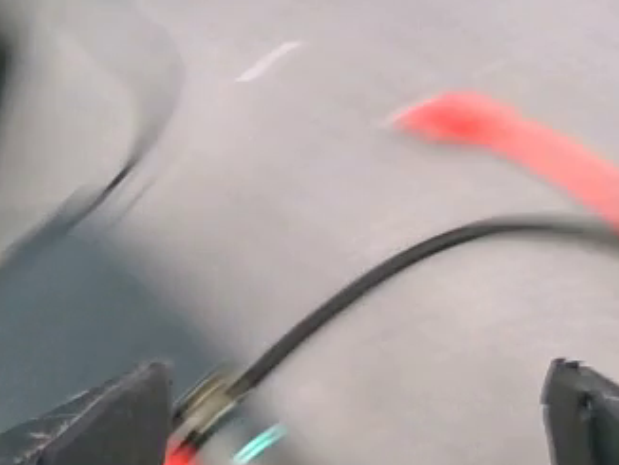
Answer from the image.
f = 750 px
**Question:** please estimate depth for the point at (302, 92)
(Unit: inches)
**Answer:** I'd estimate 14.3 in.

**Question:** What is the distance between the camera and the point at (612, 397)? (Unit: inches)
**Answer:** It's about 4.4 in away.

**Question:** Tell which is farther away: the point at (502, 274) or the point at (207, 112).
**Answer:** The point at (207, 112) is more distant.

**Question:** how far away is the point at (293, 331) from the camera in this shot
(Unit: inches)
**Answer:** That's 12.6 in.

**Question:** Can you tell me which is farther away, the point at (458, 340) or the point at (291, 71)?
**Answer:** The point at (291, 71).

